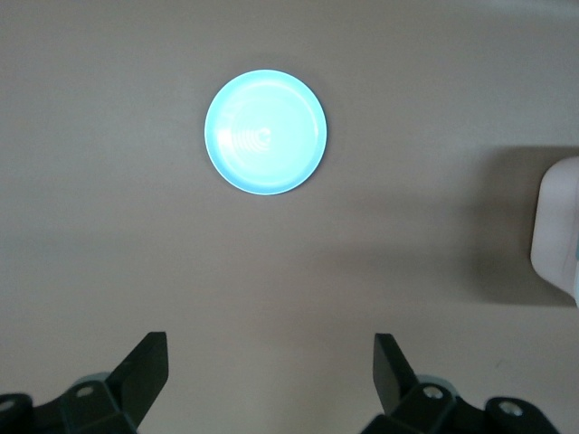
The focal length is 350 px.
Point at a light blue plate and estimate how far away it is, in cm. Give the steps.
Location: (266, 130)
Endpoints: (222, 88), (309, 175)
Size in pixels = √((309 − 222)² + (175 − 88)²) = 123 px
Real size ≈ 18.4 cm
Depth = focal length × real size ÷ size in pixels = 350 × 18.4 ÷ 123 = 52.4 cm
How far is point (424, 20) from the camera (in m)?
0.514
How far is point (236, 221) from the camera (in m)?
0.571
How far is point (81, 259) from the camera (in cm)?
59.0
